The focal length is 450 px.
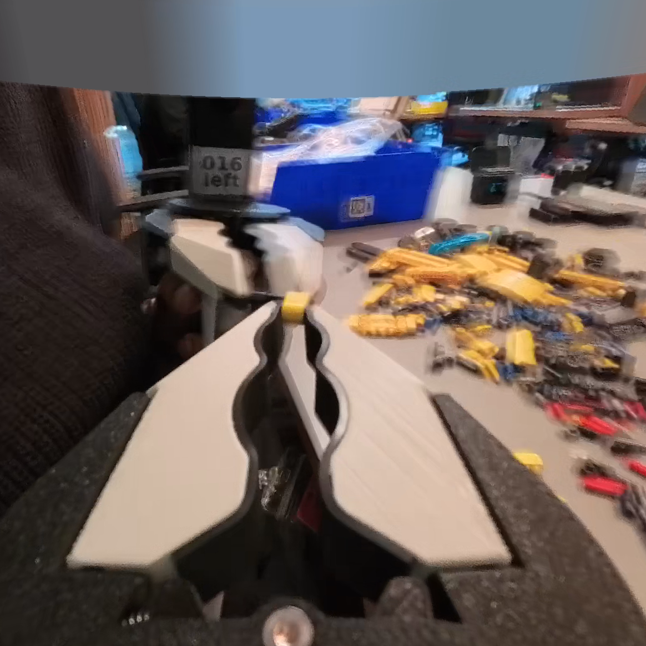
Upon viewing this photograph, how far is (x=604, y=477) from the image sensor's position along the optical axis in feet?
0.777

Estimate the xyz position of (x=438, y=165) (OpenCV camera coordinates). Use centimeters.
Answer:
(17.1, -23.5, 70.3)

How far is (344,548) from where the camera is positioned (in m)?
0.071

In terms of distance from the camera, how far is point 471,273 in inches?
18.38

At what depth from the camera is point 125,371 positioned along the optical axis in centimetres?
20.4

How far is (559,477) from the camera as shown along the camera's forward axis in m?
0.243

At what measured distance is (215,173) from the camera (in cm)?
28.2

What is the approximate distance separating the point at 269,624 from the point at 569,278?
500mm

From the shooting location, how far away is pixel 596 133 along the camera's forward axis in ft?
7.599

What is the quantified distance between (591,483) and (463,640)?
0.225 m

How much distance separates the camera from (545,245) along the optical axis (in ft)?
1.818

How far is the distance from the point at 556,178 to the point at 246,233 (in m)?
0.825

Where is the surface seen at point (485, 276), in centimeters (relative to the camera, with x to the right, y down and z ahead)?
(17.2, -4.8, 49.3)

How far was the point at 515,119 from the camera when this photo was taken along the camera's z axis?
283.4 centimetres

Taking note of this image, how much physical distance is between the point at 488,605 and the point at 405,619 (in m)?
0.012

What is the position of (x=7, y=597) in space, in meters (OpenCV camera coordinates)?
(-0.042, 0.036, 0.055)
